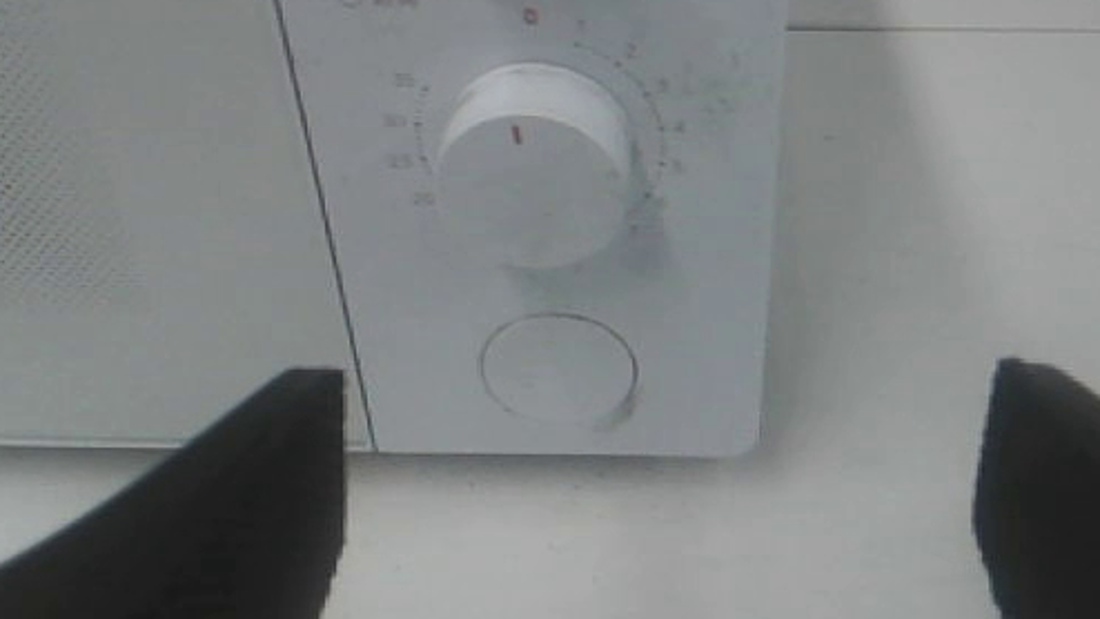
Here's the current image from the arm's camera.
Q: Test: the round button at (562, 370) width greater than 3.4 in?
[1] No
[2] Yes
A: [1]
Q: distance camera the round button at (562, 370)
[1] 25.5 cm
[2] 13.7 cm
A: [1]
